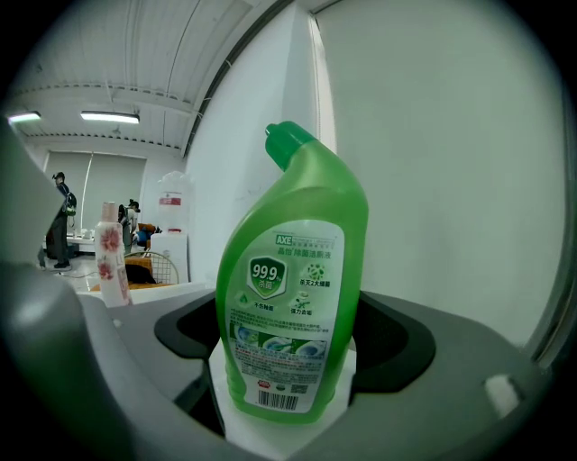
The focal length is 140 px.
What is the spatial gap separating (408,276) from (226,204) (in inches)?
16.73

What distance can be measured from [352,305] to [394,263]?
0.209 metres

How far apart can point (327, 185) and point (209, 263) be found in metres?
0.519

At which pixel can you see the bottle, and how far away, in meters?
[294,296], 0.061 meters

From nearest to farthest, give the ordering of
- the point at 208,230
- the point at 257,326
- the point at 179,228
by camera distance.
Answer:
1. the point at 257,326
2. the point at 208,230
3. the point at 179,228

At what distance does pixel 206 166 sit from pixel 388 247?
820mm

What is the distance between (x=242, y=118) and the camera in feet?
1.046

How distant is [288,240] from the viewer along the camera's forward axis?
66 mm

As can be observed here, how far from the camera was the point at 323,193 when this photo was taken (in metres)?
0.068

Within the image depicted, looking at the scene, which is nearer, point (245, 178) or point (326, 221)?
point (326, 221)

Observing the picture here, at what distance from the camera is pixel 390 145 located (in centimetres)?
20.7

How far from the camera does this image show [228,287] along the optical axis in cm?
6.8

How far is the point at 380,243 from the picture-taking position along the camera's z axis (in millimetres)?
224

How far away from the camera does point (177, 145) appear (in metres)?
2.508

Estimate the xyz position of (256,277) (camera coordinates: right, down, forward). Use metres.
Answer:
(-0.017, 0.026, 0.066)

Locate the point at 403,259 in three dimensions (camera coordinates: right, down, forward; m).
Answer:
(0.198, 0.059, 0.193)

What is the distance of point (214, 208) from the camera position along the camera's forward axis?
419 mm

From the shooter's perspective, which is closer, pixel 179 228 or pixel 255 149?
pixel 255 149
